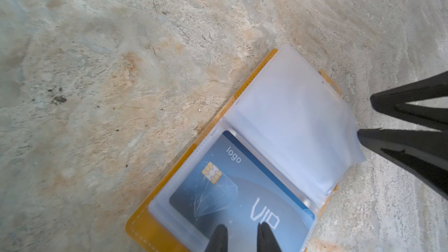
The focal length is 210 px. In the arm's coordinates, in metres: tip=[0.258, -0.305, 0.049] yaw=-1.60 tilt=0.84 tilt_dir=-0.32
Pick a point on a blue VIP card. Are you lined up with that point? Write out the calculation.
Blue VIP card: at (230, 193)
Spot straight below the gripper: (222, 224)
Gap right in the picture: about 0.006 m
Gap up in the picture: about 0.016 m
Picture right, in the arm's axes = (cos(yaw), sin(yaw)) = (cos(-1.60), sin(-1.60)) = (-0.029, -1.000)
Picture up, in the arm's axes = (-sin(yaw), cos(yaw)) = (1.000, -0.029)
Move = gap right * picture right + gap up * picture up = 0.006 * (-0.029, -1.000) + 0.016 * (1.000, -0.029) = (0.016, -0.006) m
New position = tip + move = (0.258, -0.305) + (0.016, -0.006) = (0.274, -0.311) m
Distance to move = sqrt(0.016^2 + (-0.006)^2) = 0.017 m
Lined up (within 0.02 m)? 0.017 < 0.02, so yes
